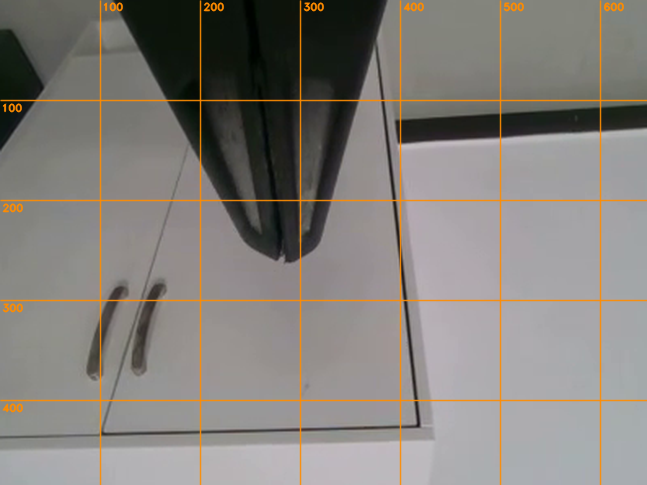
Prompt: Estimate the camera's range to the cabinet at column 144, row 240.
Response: 63.0 cm.

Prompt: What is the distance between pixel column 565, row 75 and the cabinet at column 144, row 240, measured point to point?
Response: 95.9 cm.

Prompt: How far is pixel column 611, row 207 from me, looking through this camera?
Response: 99.7 cm.

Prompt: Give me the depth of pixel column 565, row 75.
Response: 112.7 cm.

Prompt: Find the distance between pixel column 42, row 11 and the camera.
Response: 107.6 cm.

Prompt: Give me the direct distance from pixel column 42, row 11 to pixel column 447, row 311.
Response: 100.0 cm.

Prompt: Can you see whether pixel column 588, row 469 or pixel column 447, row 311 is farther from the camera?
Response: Pixel column 447, row 311.

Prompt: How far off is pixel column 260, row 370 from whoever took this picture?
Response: 49.7 cm.

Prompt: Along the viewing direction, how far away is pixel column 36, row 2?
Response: 106.4 cm.

